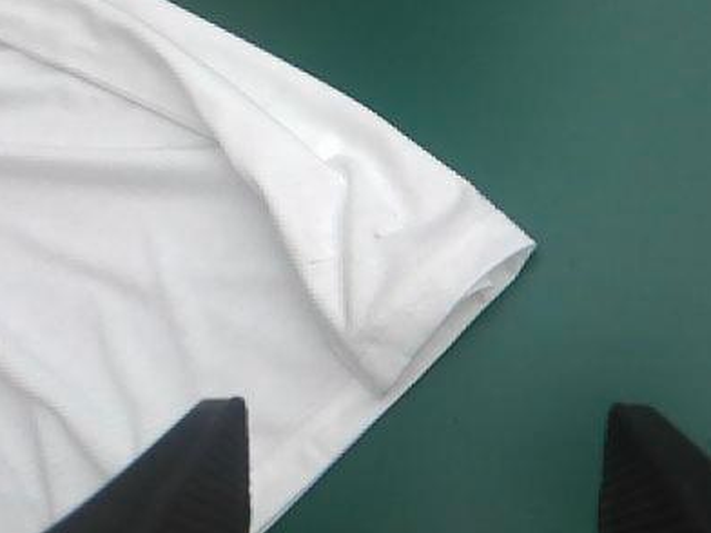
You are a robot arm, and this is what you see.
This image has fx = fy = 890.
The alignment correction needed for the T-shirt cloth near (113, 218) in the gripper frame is 14cm left and 7cm down.
